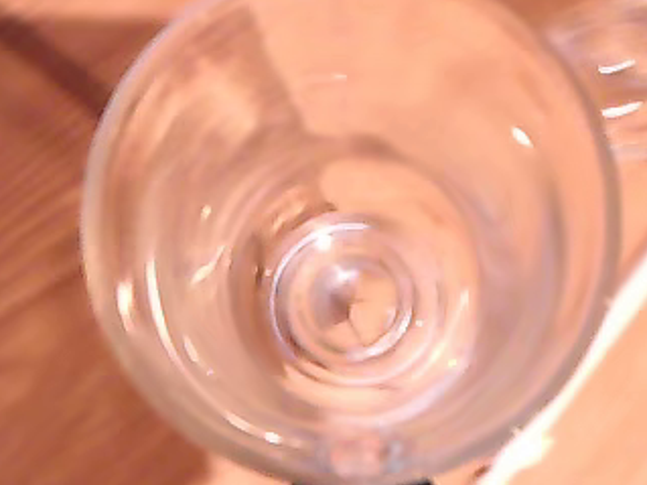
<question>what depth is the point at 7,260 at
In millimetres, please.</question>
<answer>Approximately 295 mm.</answer>
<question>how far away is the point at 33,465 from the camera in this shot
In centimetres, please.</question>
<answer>Approximately 28.2 cm.</answer>
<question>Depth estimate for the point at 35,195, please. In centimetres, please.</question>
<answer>Approximately 30.1 cm.</answer>
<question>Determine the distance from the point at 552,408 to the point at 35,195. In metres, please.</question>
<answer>Approximately 0.185 m.</answer>
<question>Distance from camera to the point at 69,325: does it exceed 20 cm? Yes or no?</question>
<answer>Yes.</answer>
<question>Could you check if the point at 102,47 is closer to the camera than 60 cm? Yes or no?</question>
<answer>Yes.</answer>
